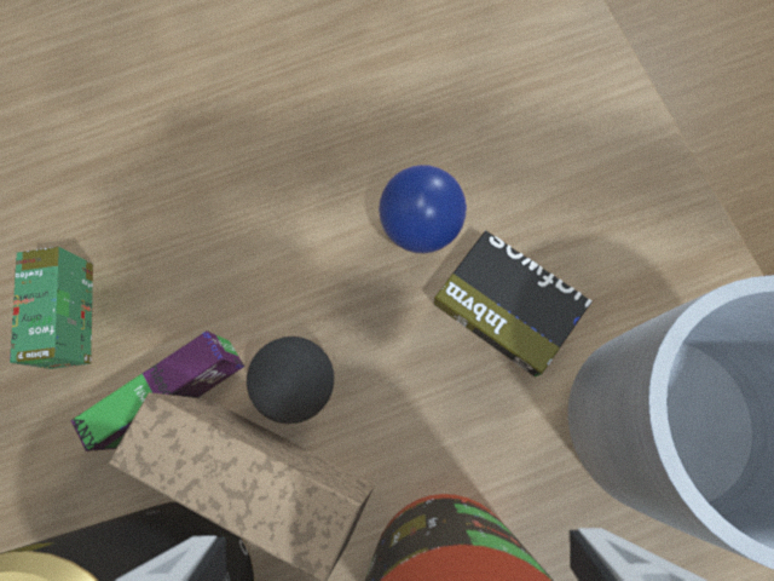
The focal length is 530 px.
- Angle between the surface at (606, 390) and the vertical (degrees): 1
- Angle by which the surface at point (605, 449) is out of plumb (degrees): 1
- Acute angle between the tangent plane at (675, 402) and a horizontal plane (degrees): 0
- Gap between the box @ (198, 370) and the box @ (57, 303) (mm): 31
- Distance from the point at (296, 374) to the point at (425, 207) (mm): 92
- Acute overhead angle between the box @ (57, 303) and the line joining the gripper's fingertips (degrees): 84
